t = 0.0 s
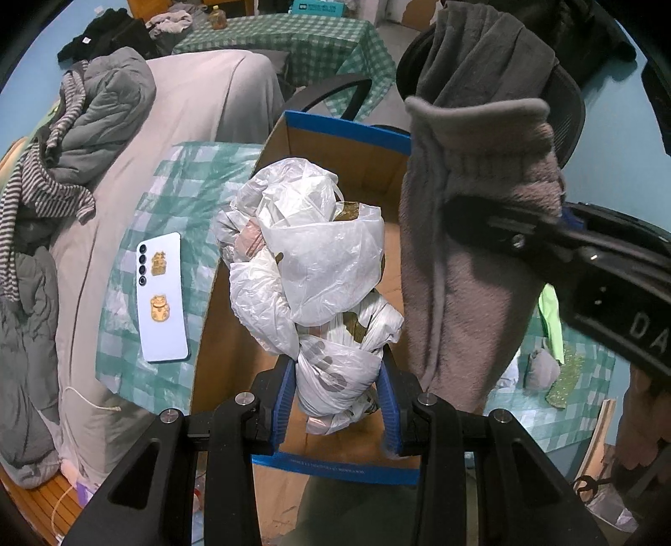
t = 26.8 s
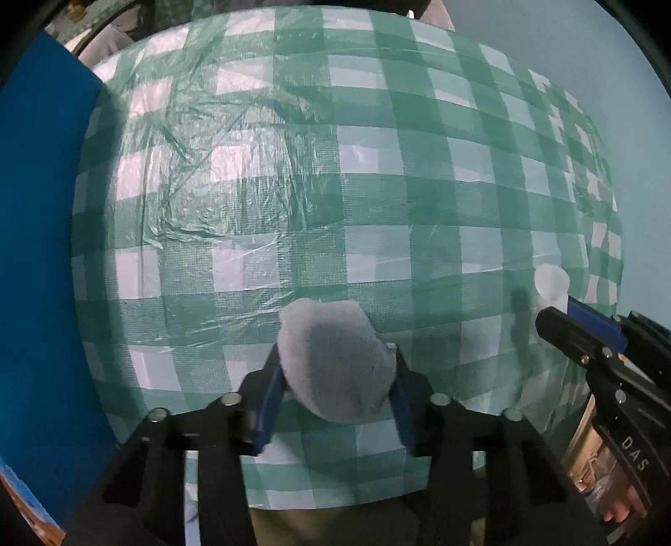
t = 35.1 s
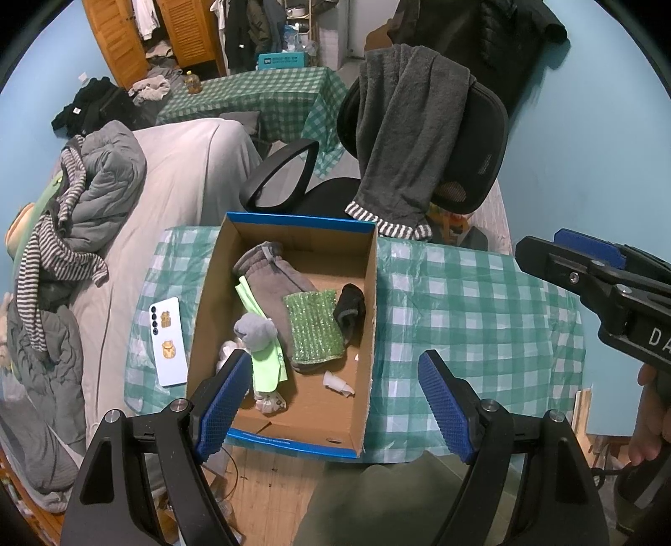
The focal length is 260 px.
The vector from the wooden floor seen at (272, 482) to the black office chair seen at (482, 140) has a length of one hundred forty-four centimetres.
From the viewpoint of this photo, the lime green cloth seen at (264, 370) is thirty-four centimetres away.
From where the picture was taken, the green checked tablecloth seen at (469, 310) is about forty-two centimetres away.
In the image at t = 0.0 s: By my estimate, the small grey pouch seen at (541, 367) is twenty-six centimetres from the camera.
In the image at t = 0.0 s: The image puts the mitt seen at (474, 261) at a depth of nine centimetres.
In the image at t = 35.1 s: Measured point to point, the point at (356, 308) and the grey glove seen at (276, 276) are thirteen centimetres apart.
